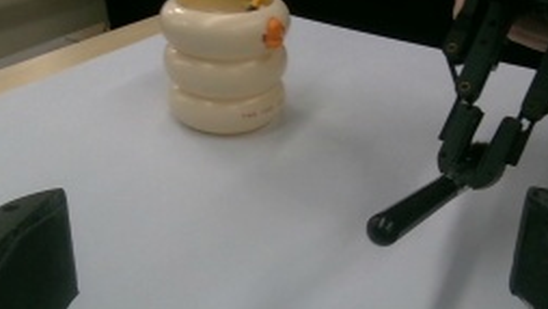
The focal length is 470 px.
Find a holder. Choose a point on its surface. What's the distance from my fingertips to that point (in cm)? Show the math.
Where the fingertips would meet: pixel (283, 206), depth ≈ 11.4 cm
Holder: pixel (223, 63), depth ≈ 35.2 cm
Ahead = object depth - fingertip depth = 35.2 - 11.4 = 23.8 cm
Right of the fingertips ≈ -2.5 cm
Down from the fingertips ≈ -9.1 cm
Straight-line distance = √(ahead² + right² + down²) = √(23.8² + (-2.5)² + (-9.1)²) = 25.6 cm
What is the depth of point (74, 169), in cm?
34.8
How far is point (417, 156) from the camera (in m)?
0.367
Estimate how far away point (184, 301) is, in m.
0.252
